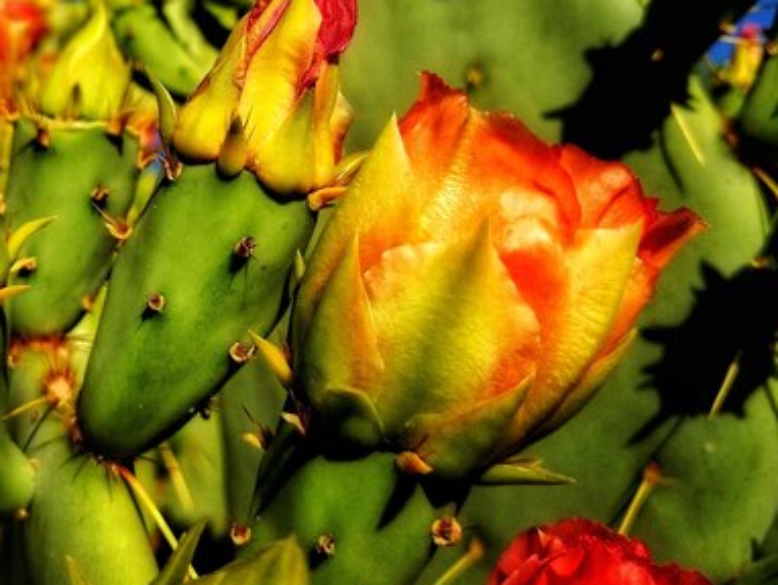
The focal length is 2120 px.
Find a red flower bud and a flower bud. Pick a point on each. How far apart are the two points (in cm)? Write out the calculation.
Red flower bud: at (280, 80), depth ≈ 33.0 cm
Flower bud: at (475, 286), depth ≈ 30.9 cm
Offset in the image plane ≈ 4.1 cm
Depth offset = 33.0 − 30.9 = 2.1 cm
Straight-line distance = √(offset in the image plane² + depth offset²) = √(4.1² + 2.1²) = 4.6 cm
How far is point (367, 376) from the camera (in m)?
0.32
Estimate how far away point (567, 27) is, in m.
0.54
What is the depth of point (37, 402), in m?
0.39
